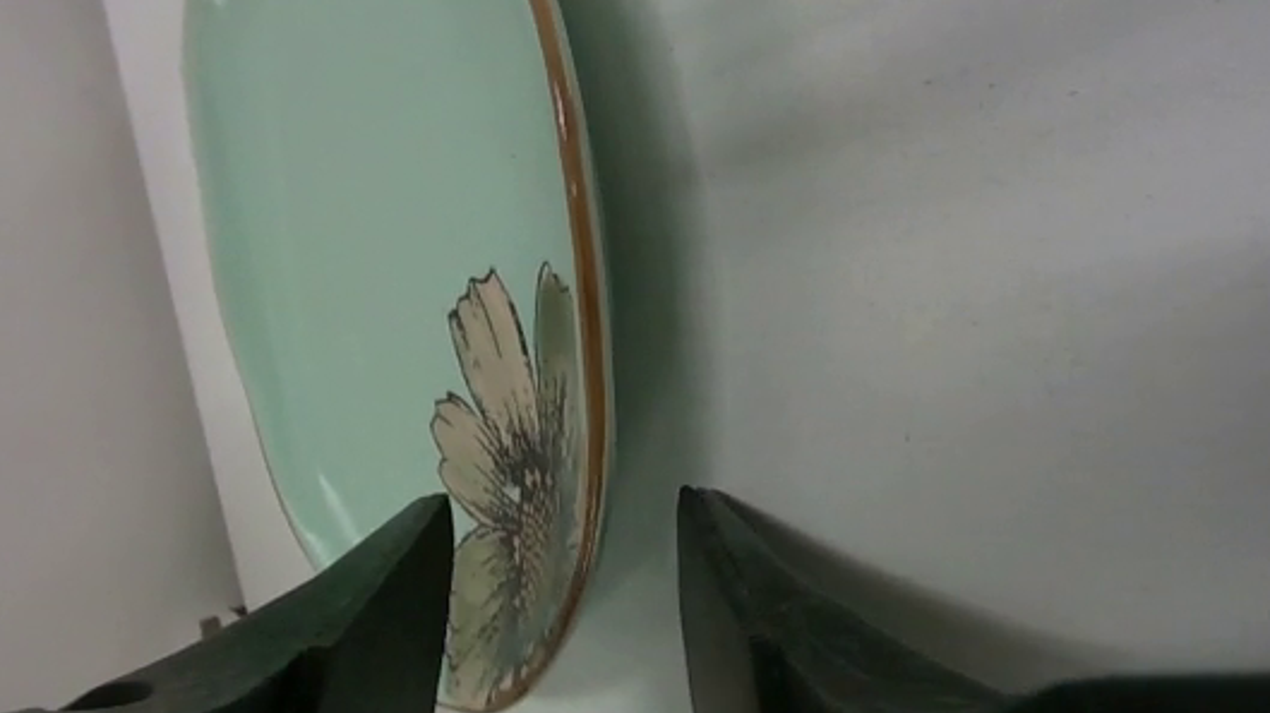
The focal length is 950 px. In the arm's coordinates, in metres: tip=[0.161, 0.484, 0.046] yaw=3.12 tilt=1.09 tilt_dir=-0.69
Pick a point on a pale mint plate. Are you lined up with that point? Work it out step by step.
Pale mint plate: pixel (390, 130)
Where the gripper would land if lowered vertically: (576, 515)
Gap right in the picture ≈ -0.083 m
Gap up in the picture ≈ 0.058 m
Picture right, in the arm's axes = (cos(yaw), sin(yaw)) = (cos(3.12), sin(3.12)) = (-1.000, 0.022)
Picture up, in the arm's axes = (-sin(yaw), cos(yaw)) = (-0.022, -1.000)
Move = gap right × picture right + gap up × picture up = -0.083 × (-1.000, 0.022) + 0.058 × (-0.022, -1.000) = (0.082, -0.060) m
Goal = tip + move = (0.161, 0.484) + (0.082, -0.060) = (0.243, 0.424) m
Length of the move = √(0.082² + (-0.060)²) = 0.102 m
Lined up (within 0.02 m)? 0.102 ≥ 0.02, so no
